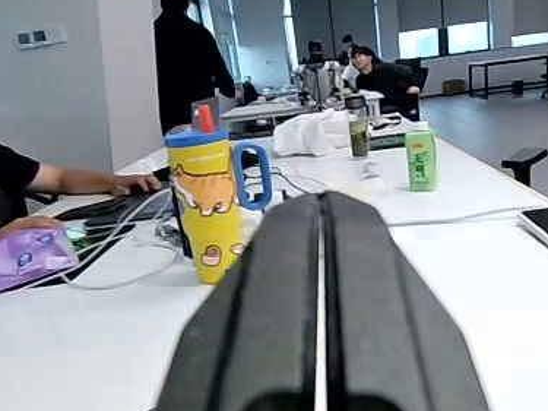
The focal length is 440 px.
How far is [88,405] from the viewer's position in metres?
0.421

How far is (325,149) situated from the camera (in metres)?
1.456

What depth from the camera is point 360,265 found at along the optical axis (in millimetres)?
70

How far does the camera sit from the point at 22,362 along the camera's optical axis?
51.4 cm

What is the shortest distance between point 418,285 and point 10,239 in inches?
31.74

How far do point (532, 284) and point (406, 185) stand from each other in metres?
0.491

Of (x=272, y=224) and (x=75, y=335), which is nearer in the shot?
(x=272, y=224)

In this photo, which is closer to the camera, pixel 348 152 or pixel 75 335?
pixel 75 335

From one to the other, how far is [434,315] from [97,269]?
0.764 metres

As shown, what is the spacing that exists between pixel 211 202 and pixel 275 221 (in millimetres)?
521

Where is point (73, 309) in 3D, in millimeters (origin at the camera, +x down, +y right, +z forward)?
(139, -268, 625)

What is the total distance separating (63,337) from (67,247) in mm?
247

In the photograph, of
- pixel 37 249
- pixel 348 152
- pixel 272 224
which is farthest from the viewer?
pixel 348 152

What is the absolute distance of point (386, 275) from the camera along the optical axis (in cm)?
6.8

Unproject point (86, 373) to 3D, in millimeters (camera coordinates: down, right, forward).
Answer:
(170, -189, 472)

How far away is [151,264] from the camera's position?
74.9 cm

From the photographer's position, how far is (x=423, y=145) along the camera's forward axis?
0.846 metres

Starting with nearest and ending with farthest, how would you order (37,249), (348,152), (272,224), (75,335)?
(272,224), (75,335), (37,249), (348,152)

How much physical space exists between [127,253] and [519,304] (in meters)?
0.630

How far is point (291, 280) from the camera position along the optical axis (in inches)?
2.71

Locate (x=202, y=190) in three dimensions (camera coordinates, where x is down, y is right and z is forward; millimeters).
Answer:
(-20, -94, 592)

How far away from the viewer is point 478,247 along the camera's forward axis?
60.7cm

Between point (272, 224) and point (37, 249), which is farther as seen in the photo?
point (37, 249)
